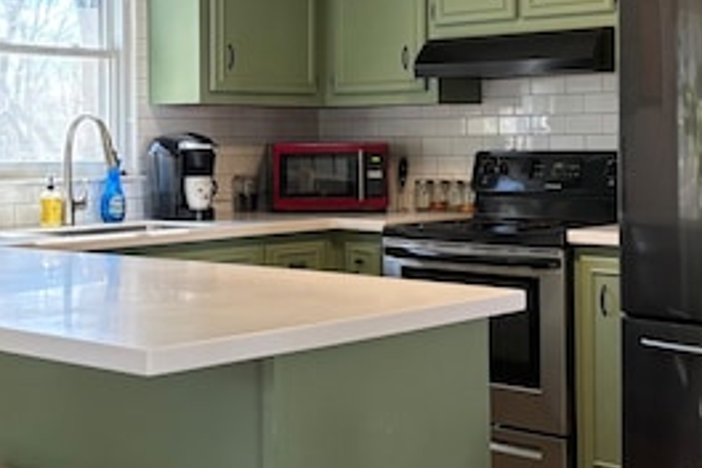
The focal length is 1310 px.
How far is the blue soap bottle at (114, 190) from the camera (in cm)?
475.0
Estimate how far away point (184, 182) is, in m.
4.871
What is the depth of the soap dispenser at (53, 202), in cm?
458.2
